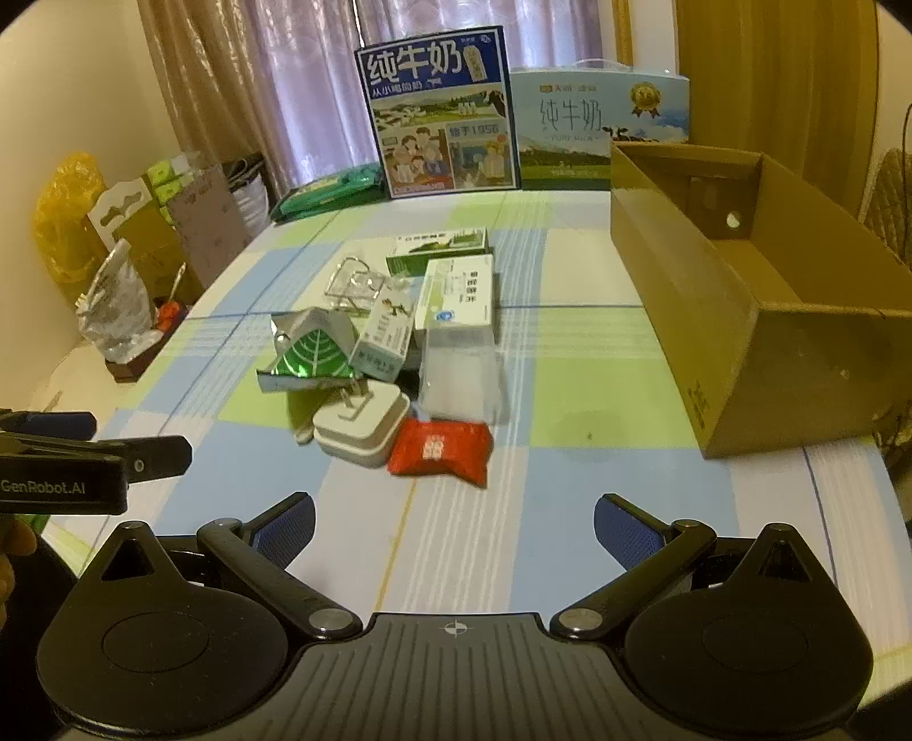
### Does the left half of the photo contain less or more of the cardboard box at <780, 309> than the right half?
Less.

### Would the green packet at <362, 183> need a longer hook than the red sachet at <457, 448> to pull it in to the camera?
Yes.

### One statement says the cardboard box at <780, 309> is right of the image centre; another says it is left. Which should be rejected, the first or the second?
The second.

